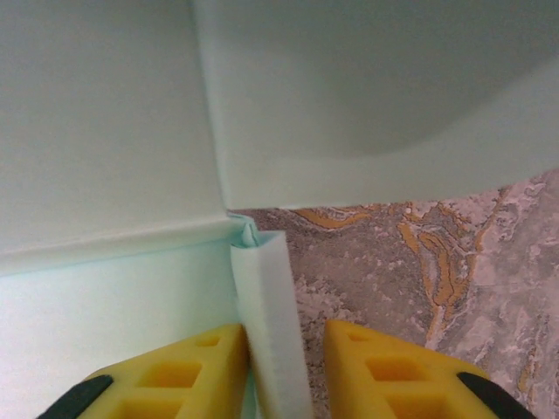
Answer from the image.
Does the gap between the lens and the point at 93,318 exceed 5 centimeters? True or false?
True
For this image, determine the depth of the point at 148,127. Tell me briefly.
Estimated at 9.2 centimeters.
Estimate depth: the point at 337,54. Tell me briefly.
Depth: 9.6 centimeters.
Estimate depth: the point at 132,220. Tell me briefly.
It's roughly 9.0 centimeters from the lens.
I want to know how far the point at 272,227 is from the camera. Tell me briefly.
I'd estimate 9.7 centimeters.
Find the real distance, not the image one, between the point at 148,127 and the point at 337,54. Tell me briefly.
That's roughly 5.6 centimeters.
The point at 222,154 is how far from the camera? Tell me briefly.
That's 9.3 centimeters.
